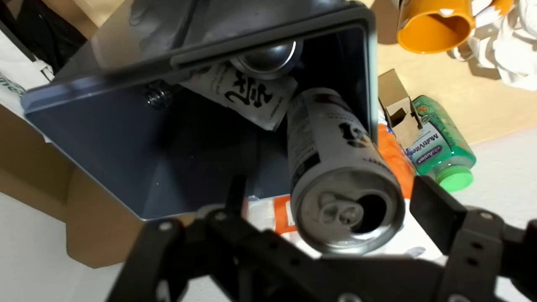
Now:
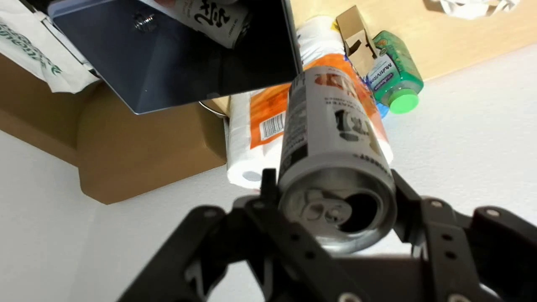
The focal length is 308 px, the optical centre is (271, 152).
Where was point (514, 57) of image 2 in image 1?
out of view
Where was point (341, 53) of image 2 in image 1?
[383, 123]
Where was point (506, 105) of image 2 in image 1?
out of view
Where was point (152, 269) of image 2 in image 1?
on the gripper
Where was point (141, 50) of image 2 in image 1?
[152, 130]
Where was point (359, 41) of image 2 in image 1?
[402, 109]
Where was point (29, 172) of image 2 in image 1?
[8, 231]
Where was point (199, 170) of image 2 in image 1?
hidden
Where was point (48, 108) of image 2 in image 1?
[40, 159]
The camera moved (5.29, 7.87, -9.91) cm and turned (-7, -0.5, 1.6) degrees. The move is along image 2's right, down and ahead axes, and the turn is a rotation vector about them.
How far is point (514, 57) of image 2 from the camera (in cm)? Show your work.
Same point in image 1: out of view, so can't triangulate
Depth ≈ 77.6 cm
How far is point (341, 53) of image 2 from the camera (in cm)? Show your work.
Same point in image 1: (383, 123)
Lens distortion: small
Corrected for the turn = (383, 123) rotated by (7, 0.5, -1.6) degrees = (387, 81)
Parallax in x = 387 - 341 = 46 px
Pixels from centre = 387 - 271 = 116 px
Depth = (focal length × move right - pixels from centre × move ahead) / parallax = (308 × 5.29 - 116 × (-9.91)) / 46 = (1629.32 - (-1149.56)) / 46 = 2778.88 / 46 = 60.4 cm
